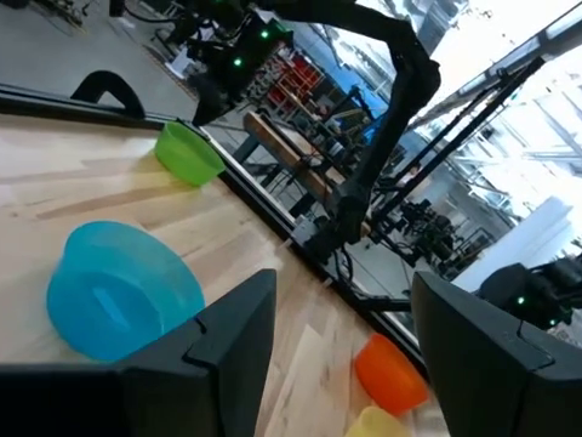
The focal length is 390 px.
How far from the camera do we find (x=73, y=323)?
27.1 cm

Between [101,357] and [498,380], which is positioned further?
[101,357]

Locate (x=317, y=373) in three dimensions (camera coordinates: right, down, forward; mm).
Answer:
(33, 190, 479)

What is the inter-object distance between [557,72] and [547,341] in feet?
15.556

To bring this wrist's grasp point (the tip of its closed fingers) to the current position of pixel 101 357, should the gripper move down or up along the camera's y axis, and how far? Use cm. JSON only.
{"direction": "down", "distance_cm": 7.5}

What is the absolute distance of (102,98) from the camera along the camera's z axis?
2.100ft

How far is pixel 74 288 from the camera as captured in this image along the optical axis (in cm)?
26.8

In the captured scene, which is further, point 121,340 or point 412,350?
point 412,350

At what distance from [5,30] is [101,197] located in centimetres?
294.0

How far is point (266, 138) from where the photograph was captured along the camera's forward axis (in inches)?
70.01

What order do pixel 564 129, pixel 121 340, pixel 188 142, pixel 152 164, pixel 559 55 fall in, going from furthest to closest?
pixel 564 129
pixel 559 55
pixel 188 142
pixel 152 164
pixel 121 340

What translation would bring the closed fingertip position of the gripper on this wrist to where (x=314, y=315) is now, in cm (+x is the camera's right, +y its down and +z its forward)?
(2.1, 13.0, 50.1)

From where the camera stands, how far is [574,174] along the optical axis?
403.0cm

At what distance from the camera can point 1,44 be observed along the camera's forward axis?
96.07 inches

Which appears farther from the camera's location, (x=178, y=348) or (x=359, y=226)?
(x=359, y=226)

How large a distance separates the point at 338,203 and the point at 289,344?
0.326 m

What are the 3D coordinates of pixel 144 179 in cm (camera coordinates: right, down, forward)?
(-19.2, -5.2, 53.1)

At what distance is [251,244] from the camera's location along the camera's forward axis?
0.639 meters

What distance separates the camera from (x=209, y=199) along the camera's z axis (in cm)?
64.8

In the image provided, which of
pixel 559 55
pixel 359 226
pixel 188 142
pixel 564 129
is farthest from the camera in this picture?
pixel 564 129

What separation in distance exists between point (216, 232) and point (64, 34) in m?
3.526

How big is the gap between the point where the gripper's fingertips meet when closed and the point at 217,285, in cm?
37.3

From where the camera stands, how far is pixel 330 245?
773mm

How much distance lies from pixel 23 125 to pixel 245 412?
453 mm

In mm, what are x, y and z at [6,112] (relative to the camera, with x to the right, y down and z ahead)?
(-290, -109, 418)

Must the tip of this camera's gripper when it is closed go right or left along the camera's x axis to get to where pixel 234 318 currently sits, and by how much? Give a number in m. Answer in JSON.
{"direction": "left", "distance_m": 0.028}

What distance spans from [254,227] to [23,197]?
0.400 metres
